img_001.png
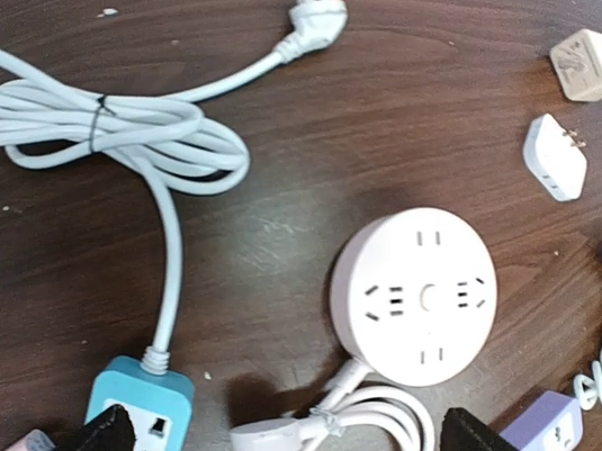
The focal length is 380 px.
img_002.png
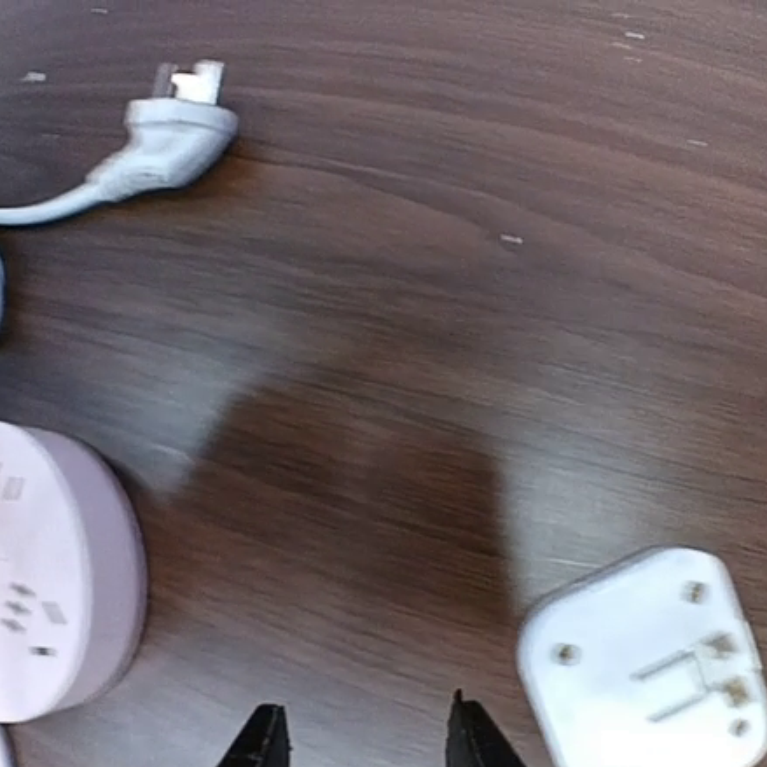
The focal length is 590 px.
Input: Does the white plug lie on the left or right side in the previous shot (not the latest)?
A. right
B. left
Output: A
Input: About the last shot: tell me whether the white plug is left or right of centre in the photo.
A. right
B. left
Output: B
